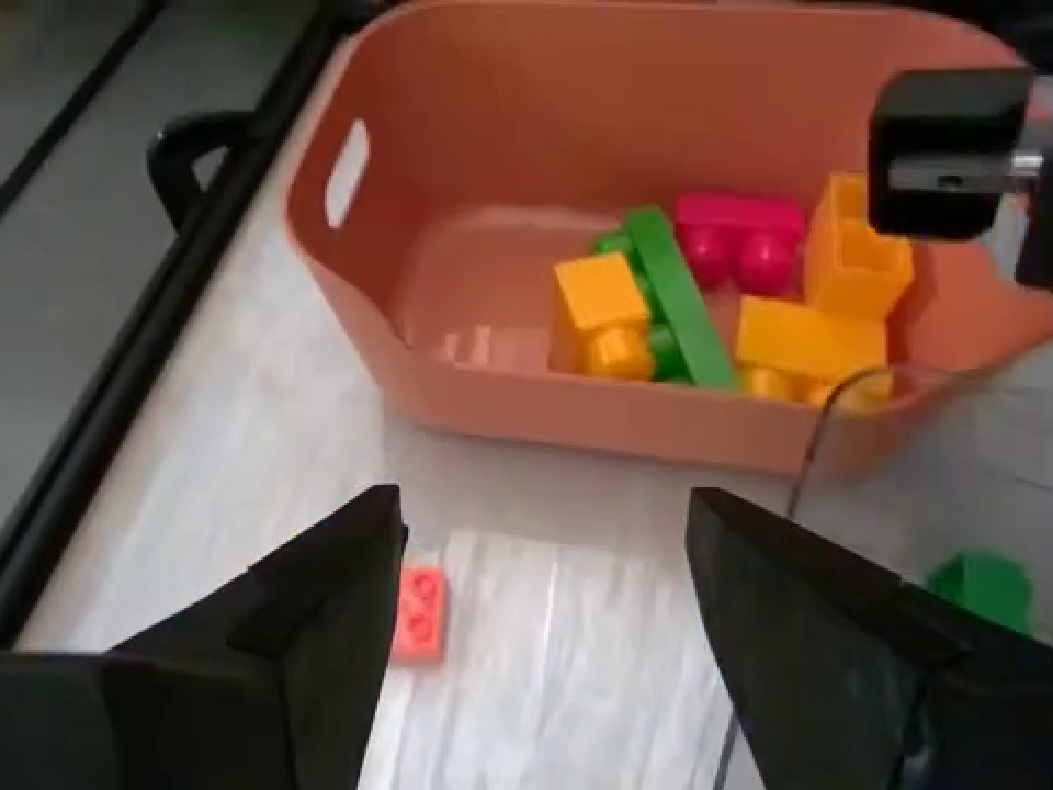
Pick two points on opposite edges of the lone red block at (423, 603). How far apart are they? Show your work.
True size ≈ 3.7 cm
Endpoints: (416, 660), (428, 564)
Size in pixels = sqrt((428 - 416)^2 + (660 - 564)^2) = 97 px
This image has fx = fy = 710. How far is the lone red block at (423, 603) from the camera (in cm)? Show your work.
Depth = focal length * true size / size in pixels = 710 * 3.7 / 97 = 27.1 cm
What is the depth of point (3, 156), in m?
1.987
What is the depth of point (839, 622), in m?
0.068
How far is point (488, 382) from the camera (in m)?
0.289
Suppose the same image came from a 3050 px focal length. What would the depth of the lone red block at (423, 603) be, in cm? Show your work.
Depth = focal length * true size / size in pixels = 3050 * 3.7 / 97 = 116.3 cm
